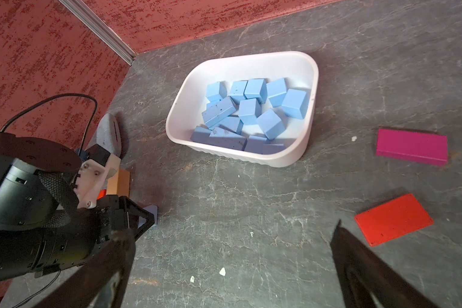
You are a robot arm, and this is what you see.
| the white plastic tub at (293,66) gripper-relative location (centimeters; positive means left and down and forward) | [-9.6, -2.6, 26.3] |
| approach-axis distance from the gripper tips to the blue block at (295,103) (centimeters) | 22.1 |
| the blue block at (295,103) left-right relation to gripper | right |
| finger-to-magenta brick gap (centimeters) | 24.3 |
